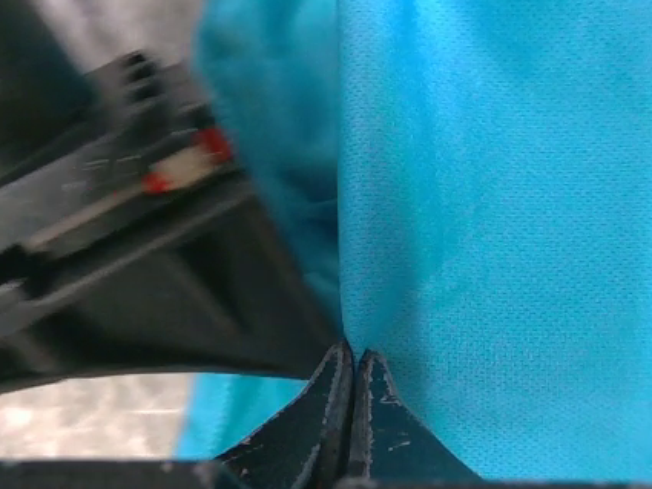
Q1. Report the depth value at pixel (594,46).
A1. About 17.4 centimeters.

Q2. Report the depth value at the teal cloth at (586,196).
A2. About 17.2 centimeters.

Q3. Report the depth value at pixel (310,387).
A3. About 11.3 centimeters.

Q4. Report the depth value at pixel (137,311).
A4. About 15.1 centimeters.

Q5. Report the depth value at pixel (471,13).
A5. About 17.5 centimeters.

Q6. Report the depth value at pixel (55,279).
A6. About 13.1 centimeters.

